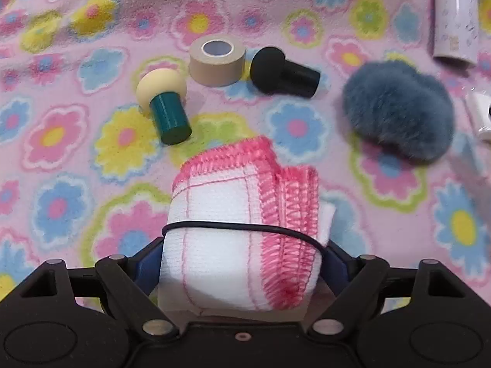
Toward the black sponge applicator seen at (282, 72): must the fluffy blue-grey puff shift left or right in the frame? left
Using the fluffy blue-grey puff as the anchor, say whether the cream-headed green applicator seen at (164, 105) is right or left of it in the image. left
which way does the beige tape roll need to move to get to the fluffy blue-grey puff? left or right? right
